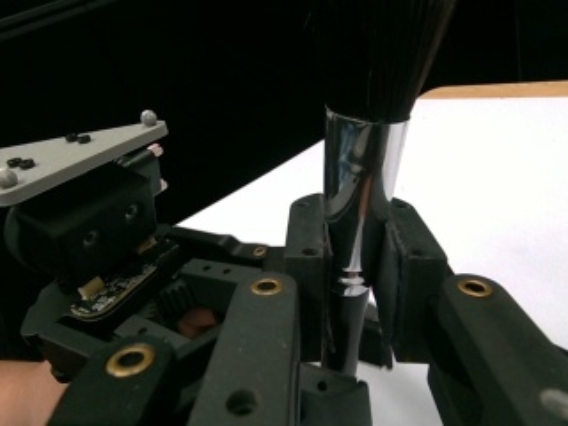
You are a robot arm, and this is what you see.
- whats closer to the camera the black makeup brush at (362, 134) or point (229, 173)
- the black makeup brush at (362, 134)
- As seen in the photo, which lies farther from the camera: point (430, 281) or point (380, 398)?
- point (380, 398)
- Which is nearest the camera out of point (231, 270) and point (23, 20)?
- point (231, 270)
